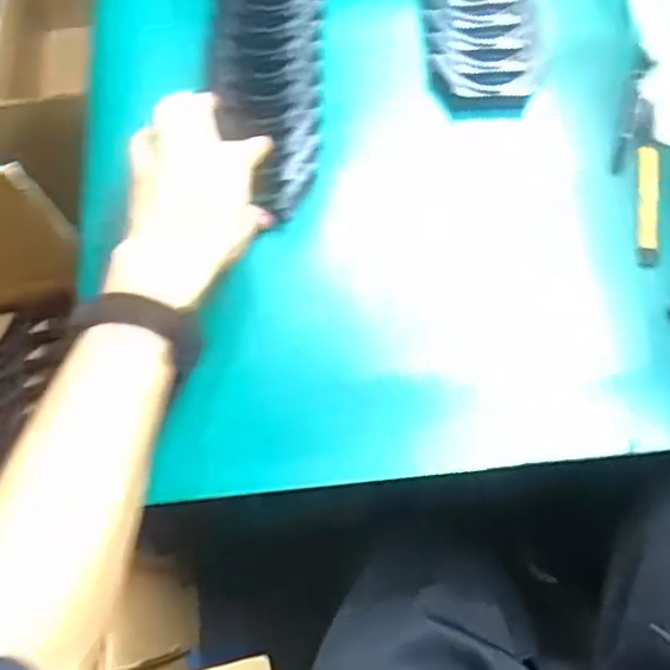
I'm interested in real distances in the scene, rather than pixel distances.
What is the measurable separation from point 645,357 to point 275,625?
1.311 ft

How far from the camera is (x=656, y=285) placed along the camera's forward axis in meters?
0.501

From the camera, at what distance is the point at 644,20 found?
69.7cm

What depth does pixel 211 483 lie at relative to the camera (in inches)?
18.77

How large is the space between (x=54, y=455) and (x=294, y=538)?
0.370 m

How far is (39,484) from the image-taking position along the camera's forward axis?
333mm

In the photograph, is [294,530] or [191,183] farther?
[294,530]

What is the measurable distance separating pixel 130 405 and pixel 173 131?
0.207 metres

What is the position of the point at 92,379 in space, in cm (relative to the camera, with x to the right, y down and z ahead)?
(-12.4, 2.2, 36.7)

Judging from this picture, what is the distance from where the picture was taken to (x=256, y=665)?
588 mm

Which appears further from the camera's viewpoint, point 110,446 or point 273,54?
point 273,54

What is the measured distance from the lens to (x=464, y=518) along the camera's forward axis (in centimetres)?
62.1

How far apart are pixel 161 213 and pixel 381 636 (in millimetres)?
319

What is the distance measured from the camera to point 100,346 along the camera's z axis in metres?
0.375

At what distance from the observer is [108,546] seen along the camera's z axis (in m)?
0.330

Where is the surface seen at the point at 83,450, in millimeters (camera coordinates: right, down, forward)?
(-121, 55, 347)

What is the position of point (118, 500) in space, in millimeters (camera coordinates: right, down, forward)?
(-101, 77, 338)

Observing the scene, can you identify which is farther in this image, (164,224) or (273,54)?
(273,54)

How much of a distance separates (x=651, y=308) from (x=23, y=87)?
1030 mm

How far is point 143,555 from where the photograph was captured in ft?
2.114

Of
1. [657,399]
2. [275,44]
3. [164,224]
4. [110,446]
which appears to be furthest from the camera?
[275,44]

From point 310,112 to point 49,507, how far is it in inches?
13.91

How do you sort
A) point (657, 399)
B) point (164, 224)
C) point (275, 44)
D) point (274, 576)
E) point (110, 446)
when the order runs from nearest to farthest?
1. point (110, 446)
2. point (164, 224)
3. point (657, 399)
4. point (275, 44)
5. point (274, 576)
